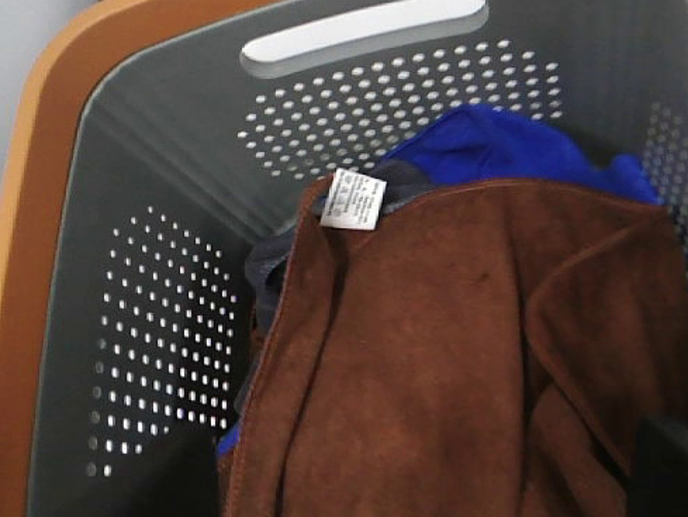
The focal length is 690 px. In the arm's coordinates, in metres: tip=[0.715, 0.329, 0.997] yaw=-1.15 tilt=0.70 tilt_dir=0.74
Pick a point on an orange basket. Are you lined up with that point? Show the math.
Orange basket: at (31, 262)
Where the gripper would land if lowered straight down: (511, 487)
Offset right in the picture ~ -0.174 m
Offset up in the picture ~ 0.081 m
Picture right, in the arm's axes = (cos(yaw), sin(yaw)) = (cos(-1.15), sin(-1.15)) = (0.408, -0.913)
Picture up, in the arm's axes = (-sin(yaw), cos(yaw)) = (0.913, 0.408)
Move = offset right * picture right + offset up * picture up = -0.174 * (0.408, -0.913) + 0.081 * (0.913, 0.408) = (0.003, 0.192) m
Goal = tip + move = (0.715, 0.329) + (0.003, 0.192) = (0.718, 0.521) m
Distance to move = sqrt(0.003**2 + 0.192**2) = 0.192 m
Lined up (within 0.02 m)? 0.192 >= 0.02, so no
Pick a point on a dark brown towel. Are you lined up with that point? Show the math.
Dark brown towel: at (453, 445)
Where the gripper would land if lowered straight down: (511, 487)
Offset right in the picture ~ -0.023 m
Offset up in the picture ~ 0.015 m
Picture right, in the arm's axes = (cos(yaw), sin(yaw)) = (cos(-1.15), sin(-1.15)) = (0.408, -0.913)
Picture up, in the arm's axes = (-sin(yaw), cos(yaw)) = (0.913, 0.408)
Move = offset right * picture right + offset up * picture up = -0.023 * (0.408, -0.913) + 0.015 * (0.913, 0.408) = (0.004, 0.027) m
Goal = tip + move = (0.715, 0.329) + (0.004, 0.027) = (0.719, 0.356) m
Distance to move = sqrt(0.004**2 + 0.027**2) = 0.027 m
Lined up (within 0.02 m)? 0.027 >= 0.02, so no
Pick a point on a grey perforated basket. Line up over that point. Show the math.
Grey perforated basket: at (158, 333)
Where the gripper would land if lowered straight down: (511, 487)
Offset right in the picture ~ -0.168 m
Offset up in the picture ~ 0.071 m
Picture right, in the arm's axes = (cos(yaw), sin(yaw)) = (cos(-1.15), sin(-1.15)) = (0.408, -0.913)
Picture up, in the arm's axes = (-sin(yaw), cos(yaw)) = (0.913, 0.408)
Move = offset right * picture right + offset up * picture up = -0.168 * (0.408, -0.913) + 0.071 * (0.913, 0.408) = (-0.004, 0.182) m
Goal = tip + move = (0.715, 0.329) + (-0.004, 0.182) = (0.711, 0.511) m
Distance to move = sqrt((-0.004)**2 + 0.182**2) = 0.182 m
Lined up to begin with (within 0.02 m)? 0.182 >= 0.02, so no
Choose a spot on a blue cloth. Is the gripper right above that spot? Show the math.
Blue cloth: at (481, 142)
Where the gripper would land if lowered straight down: (511, 487)
Offset right in the picture ~ -0.018 m
Offset up in the picture ~ 0.178 m
Picture right, in the arm's axes = (cos(yaw), sin(yaw)) = (cos(-1.15), sin(-1.15)) = (0.408, -0.913)
Picture up, in the arm's axes = (-sin(yaw), cos(yaw)) = (0.913, 0.408)
Move = offset right * picture right + offset up * picture up = -0.018 * (0.408, -0.913) + 0.178 * (0.913, 0.408) = (0.155, 0.089) m
Goal = tip + move = (0.715, 0.329) + (0.155, 0.089) = (0.870, 0.418) m
Distance to move = sqrt(0.155**2 + 0.089**2) = 0.179 m
Lined up (within 0.02 m)? 0.179 >= 0.02, so no
